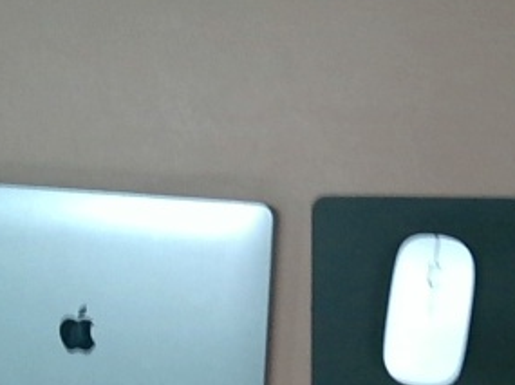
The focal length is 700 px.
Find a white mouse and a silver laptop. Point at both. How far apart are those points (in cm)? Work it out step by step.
White mouse: pixel (432, 286), depth ≈ 51.2 cm
Silver laptop: pixel (78, 322), depth ≈ 55.1 cm
Gap across the image ≈ 27.6 cm
Depth gap = 55.1 - 51.2 = 3.9 cm
Total distance = √(gap across the image² + depth gap²) = √(27.6² + 3.9²) = 27.9 cm
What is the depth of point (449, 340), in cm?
51.8
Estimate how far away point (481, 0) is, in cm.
50.6
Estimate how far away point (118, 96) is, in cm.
53.6
